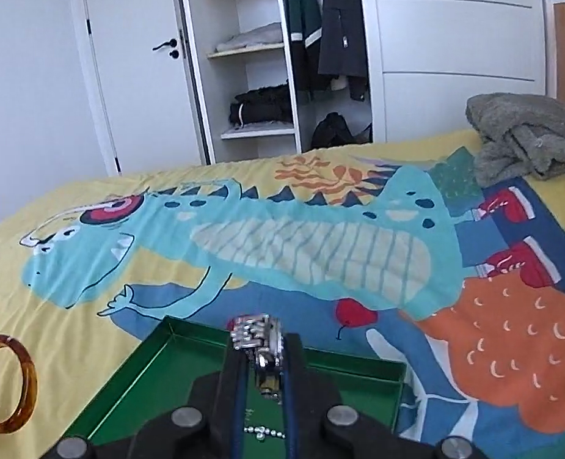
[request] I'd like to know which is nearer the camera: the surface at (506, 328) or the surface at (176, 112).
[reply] surface at (506, 328)
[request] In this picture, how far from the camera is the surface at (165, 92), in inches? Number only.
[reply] 77.2
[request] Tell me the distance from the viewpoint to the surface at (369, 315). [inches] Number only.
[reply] 17.4
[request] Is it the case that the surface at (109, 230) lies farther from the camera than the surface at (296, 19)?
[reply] No
